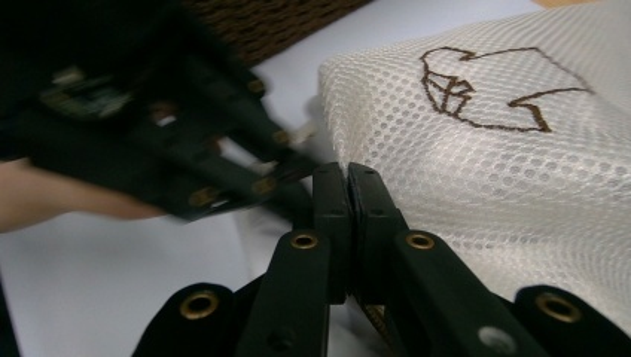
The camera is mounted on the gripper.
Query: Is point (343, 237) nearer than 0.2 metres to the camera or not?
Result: Yes.
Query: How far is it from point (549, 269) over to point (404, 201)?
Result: About 0.073 metres.
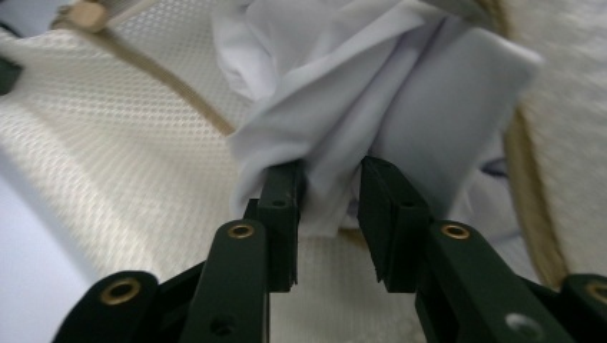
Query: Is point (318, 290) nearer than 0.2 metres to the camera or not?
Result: Yes.
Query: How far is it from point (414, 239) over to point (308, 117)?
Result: About 0.045 metres.
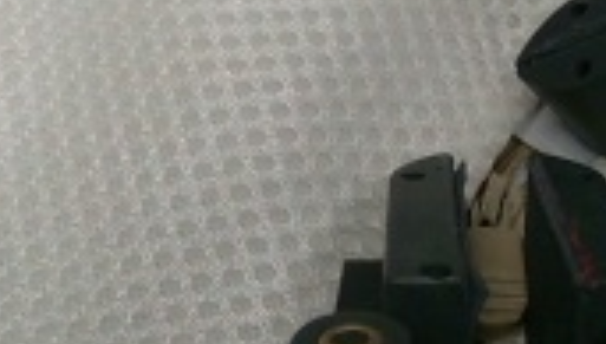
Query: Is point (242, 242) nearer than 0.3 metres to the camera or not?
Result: Yes.
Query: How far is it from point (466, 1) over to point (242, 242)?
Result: About 0.055 metres.
